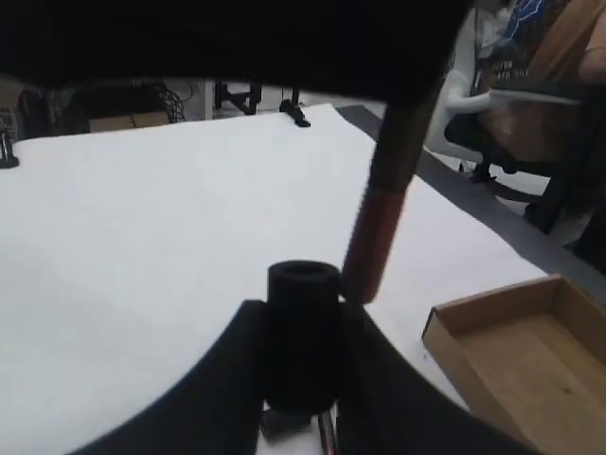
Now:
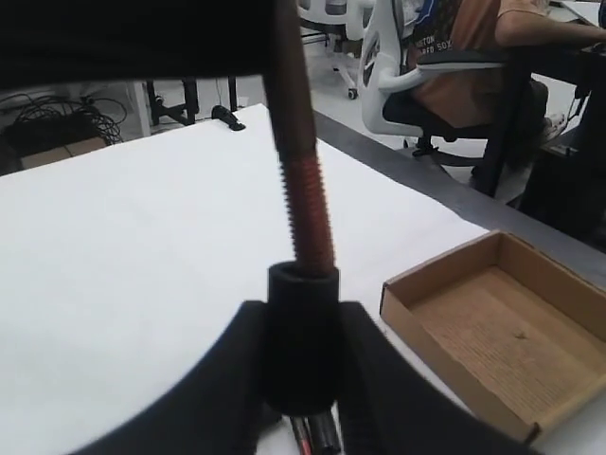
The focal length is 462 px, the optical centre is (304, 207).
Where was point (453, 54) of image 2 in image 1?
[530, 83]
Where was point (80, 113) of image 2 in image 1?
[149, 86]
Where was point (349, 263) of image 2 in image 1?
[397, 280]
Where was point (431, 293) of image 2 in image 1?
[478, 327]
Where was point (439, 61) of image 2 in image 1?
[514, 88]
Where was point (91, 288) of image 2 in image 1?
[144, 257]
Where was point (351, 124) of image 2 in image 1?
hidden
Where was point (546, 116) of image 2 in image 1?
out of view
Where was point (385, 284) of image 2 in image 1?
[434, 309]
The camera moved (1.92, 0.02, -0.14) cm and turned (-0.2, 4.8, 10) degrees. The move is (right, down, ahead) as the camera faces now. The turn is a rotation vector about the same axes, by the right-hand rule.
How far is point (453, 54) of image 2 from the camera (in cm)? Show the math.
Match in image 1: (530, 83)
Lens distortion: small
Corrected for the turn = (530, 83) rotated by (0.2, -4.8, -10) degrees = (460, 53)
Shift in x = 460 - 453 = 7 px, too small to triangulate
Estimated depth ~ 143.1 cm
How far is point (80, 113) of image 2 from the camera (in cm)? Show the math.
Match in image 1: (149, 86)
Lens distortion: small
Corrected for the turn = (149, 86) rotated by (0.2, -4.8, -10) degrees = (85, 113)
Shift in x = 85 - 80 = 5 px, too small to triangulate
Estimated depth ~ 213.2 cm
